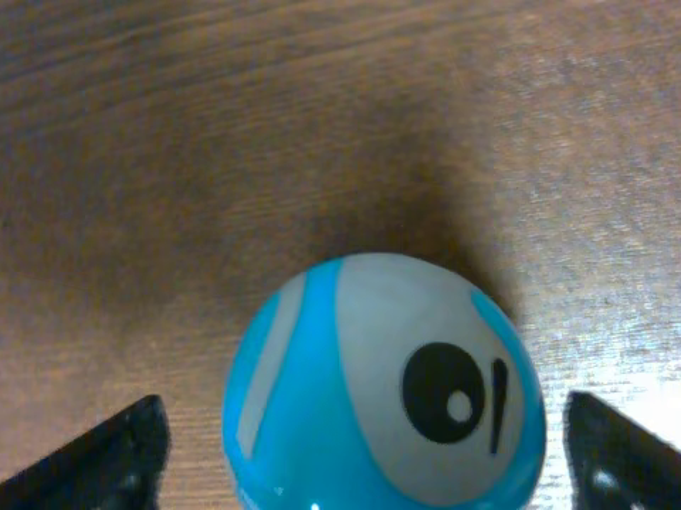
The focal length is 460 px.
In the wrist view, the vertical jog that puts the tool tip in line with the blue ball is 27 mm up.
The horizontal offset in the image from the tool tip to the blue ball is 4 mm right.
